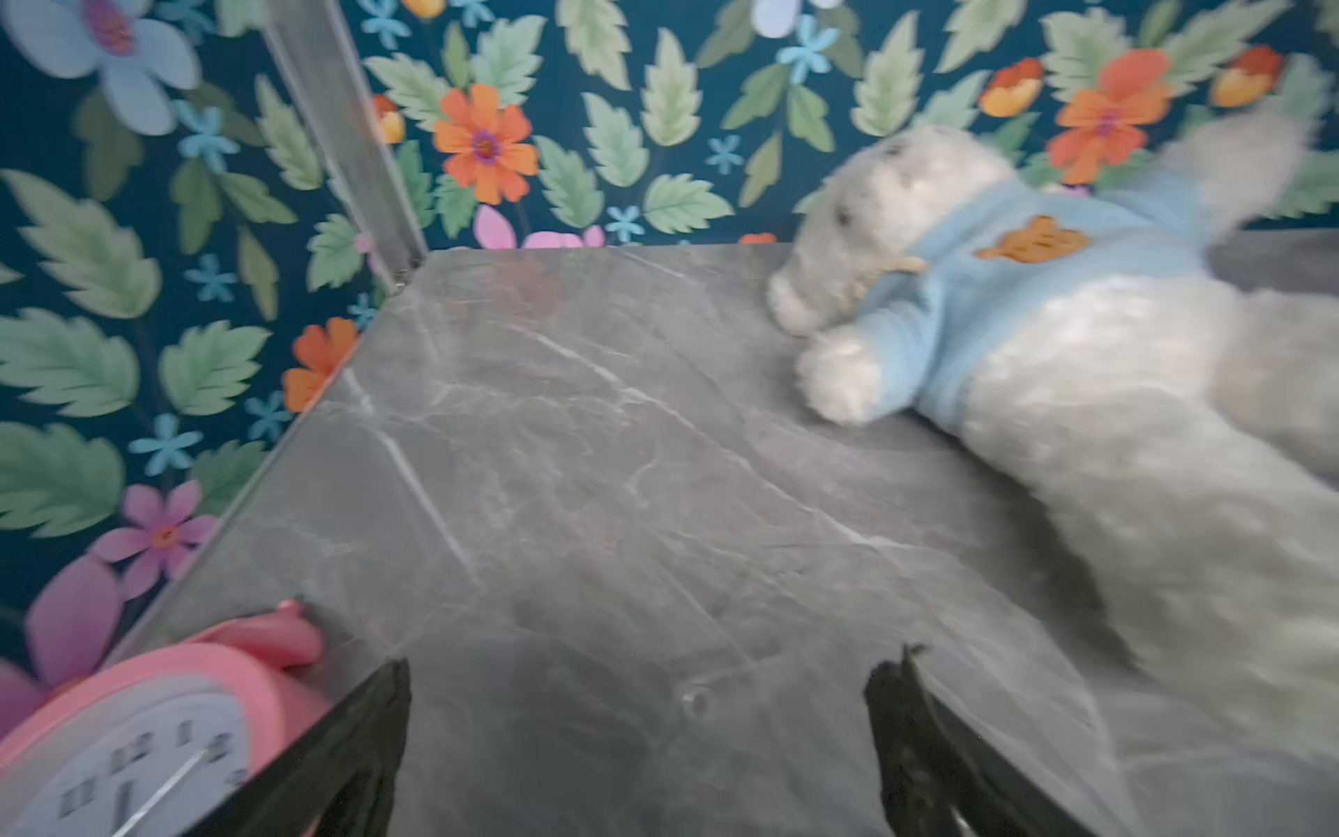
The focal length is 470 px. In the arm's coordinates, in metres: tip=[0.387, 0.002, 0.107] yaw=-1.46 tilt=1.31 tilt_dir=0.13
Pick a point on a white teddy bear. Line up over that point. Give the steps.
White teddy bear: pixel (1052, 348)
Where the gripper would land: (663, 801)
Offset right in the picture ≈ 0.162 m
Offset up in the picture ≈ 0.121 m
Picture right, in the arm's axes = (cos(yaw), sin(yaw)) = (cos(-1.46), sin(-1.46)) = (0.111, -0.994)
Picture up, in the arm's axes = (-sin(yaw), cos(yaw)) = (0.994, 0.111)
Move = offset right · picture right + offset up · picture up = 0.162 · (0.111, -0.994) + 0.121 · (0.994, 0.111) = (0.138, -0.148) m
New position = tip + move = (0.387, 0.002) + (0.138, -0.148) = (0.525, -0.146) m
Distance to move = √(0.138² + (-0.148)²) = 0.202 m
Lined up already (within 0.02 m)? 0.202 ≥ 0.02, so no
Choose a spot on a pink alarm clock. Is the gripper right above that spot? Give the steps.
Pink alarm clock: pixel (144, 725)
Where the gripper would land: (663, 801)
Offset right in the picture ≈ -0.163 m
Offset up in the picture ≈ 0.012 m
Picture right, in the arm's axes = (cos(yaw), sin(yaw)) = (cos(-1.46), sin(-1.46)) = (0.111, -0.994)
Picture up, in the arm's axes = (-sin(yaw), cos(yaw)) = (0.994, 0.111)
Move = offset right · picture right + offset up · picture up = -0.163 · (0.111, -0.994) + 0.012 · (0.994, 0.111) = (-0.006, 0.163) m
New position = tip + move = (0.387, 0.002) + (-0.006, 0.163) = (0.381, 0.165) m
Distance to move = √((-0.006)² + 0.163²) = 0.163 m
Lined up (within 0.02 m)? 0.163 ≥ 0.02, so no
